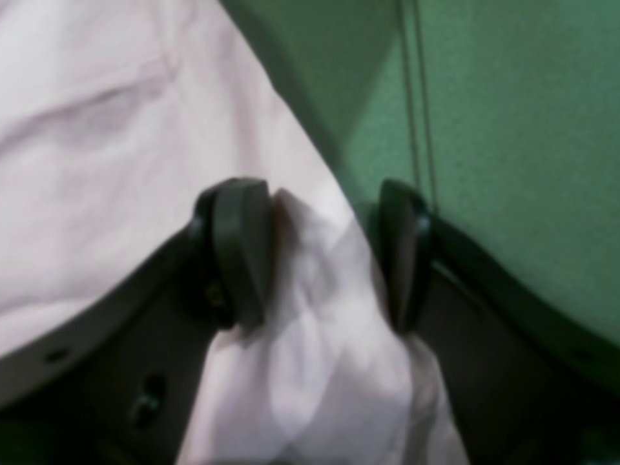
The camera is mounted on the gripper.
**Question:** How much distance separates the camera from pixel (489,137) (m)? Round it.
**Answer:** Approximately 0.12 meters

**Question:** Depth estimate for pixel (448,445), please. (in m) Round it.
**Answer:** Approximately 0.09 meters

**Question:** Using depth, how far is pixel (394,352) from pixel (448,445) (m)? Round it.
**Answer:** Approximately 0.03 meters

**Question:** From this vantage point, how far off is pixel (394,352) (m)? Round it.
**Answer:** Approximately 0.10 meters

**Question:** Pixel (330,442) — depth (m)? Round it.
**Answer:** Approximately 0.10 meters

